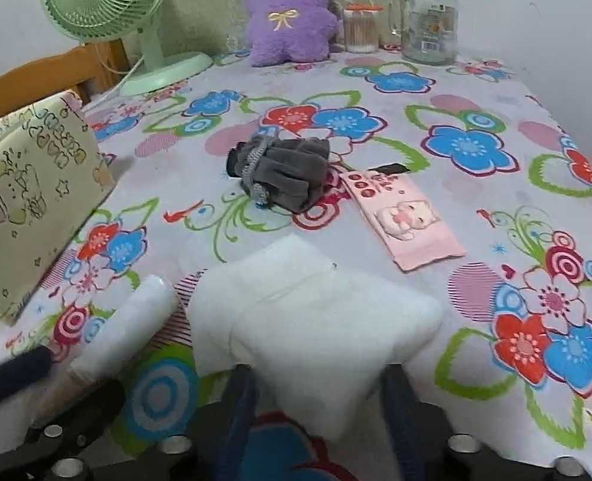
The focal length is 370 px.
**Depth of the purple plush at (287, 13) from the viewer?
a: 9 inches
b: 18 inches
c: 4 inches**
b

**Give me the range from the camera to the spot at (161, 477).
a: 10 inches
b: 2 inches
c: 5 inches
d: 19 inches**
b

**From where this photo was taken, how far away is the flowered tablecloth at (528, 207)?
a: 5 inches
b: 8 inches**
b

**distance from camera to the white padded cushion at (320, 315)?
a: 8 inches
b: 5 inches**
b

